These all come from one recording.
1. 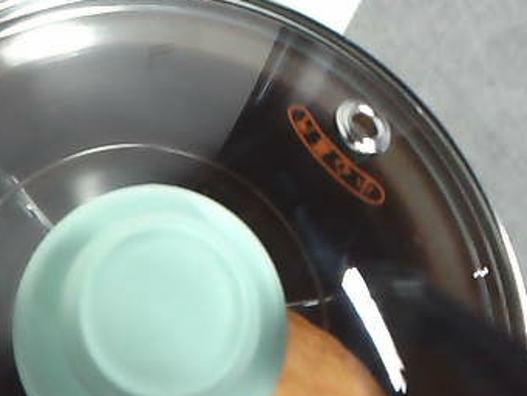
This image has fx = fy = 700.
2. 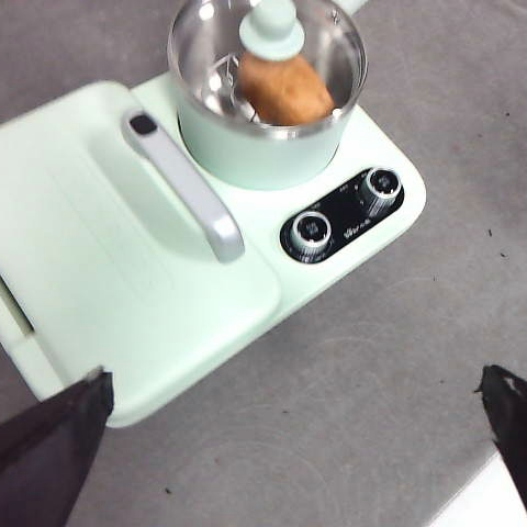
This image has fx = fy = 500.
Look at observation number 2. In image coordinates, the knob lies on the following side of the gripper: right.
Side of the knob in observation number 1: left.
